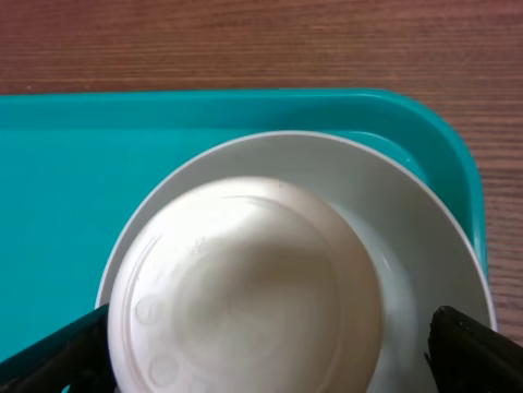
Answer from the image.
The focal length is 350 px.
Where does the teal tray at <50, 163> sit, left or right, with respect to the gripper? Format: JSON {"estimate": "left"}
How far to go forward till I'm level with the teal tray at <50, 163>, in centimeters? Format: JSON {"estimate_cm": 11.2}
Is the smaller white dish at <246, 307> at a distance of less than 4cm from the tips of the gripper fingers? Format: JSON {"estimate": true}
